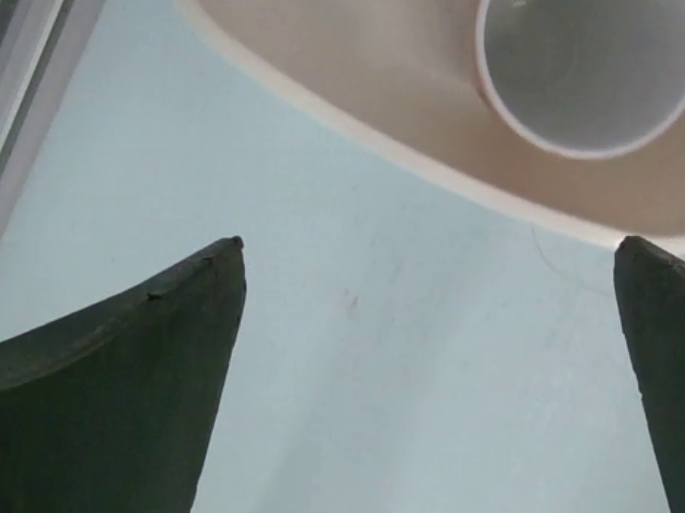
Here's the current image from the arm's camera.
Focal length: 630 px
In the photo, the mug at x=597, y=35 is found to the right of the gripper.
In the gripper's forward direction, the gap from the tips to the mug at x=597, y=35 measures 16.3 centimetres.
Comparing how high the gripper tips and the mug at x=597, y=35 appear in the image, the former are lower.
